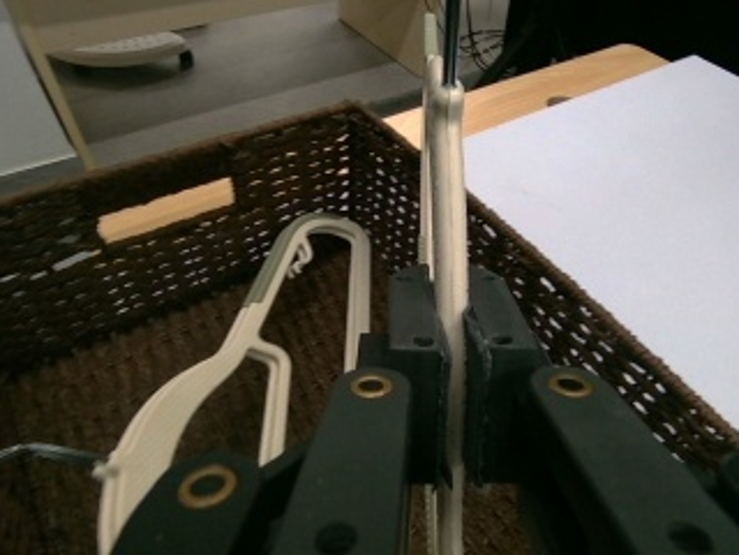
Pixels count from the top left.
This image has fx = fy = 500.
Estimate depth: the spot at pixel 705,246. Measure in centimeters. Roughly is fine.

43 cm

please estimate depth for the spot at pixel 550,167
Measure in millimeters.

495 mm

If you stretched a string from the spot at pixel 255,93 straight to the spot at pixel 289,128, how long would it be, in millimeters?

1537 mm

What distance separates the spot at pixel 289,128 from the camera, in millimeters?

315 mm

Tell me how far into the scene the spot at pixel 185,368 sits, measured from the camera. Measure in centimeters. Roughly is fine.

32 cm

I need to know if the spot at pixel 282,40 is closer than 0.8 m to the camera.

nope

